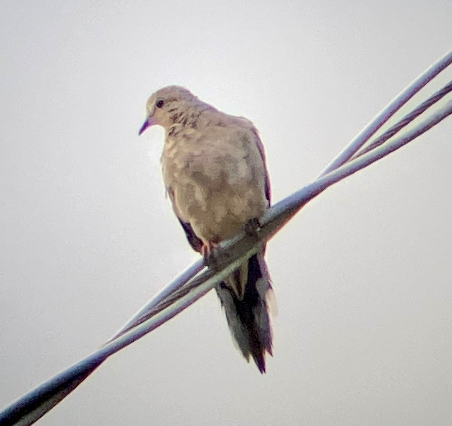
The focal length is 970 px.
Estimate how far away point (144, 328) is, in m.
0.656
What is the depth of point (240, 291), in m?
0.870
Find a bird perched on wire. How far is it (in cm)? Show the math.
Position in the image: (217, 199)
Endpoints: (184, 88), (263, 371)
Span in pixels = sqrt((263 - 184)^2 + (371 - 88)^2) = 294 px
Actual span ≈ 26.0 cm
Depth = focal length * actual span / span in pixels = 970 * 26.0 / 294 = 85.8 cm
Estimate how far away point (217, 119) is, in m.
0.881
